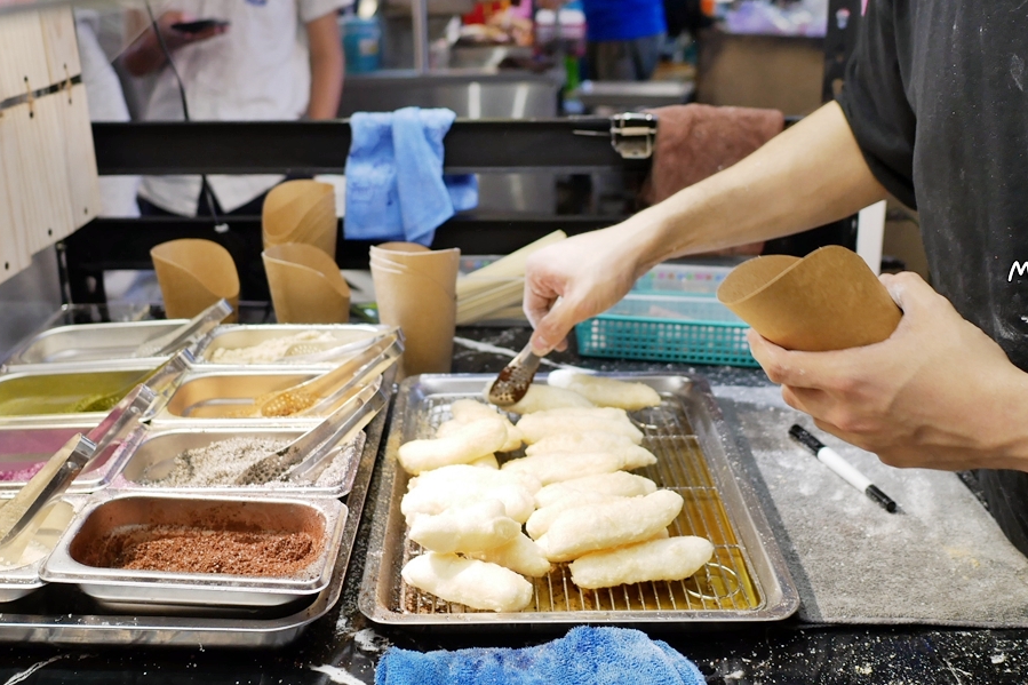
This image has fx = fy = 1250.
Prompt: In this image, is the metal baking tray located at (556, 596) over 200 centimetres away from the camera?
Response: No.

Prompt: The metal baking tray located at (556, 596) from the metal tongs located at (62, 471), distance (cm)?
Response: 38.1 centimetres or so.

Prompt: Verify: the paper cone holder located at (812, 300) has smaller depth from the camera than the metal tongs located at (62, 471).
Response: Yes.

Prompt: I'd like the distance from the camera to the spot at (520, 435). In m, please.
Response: Close to 1.064 metres.

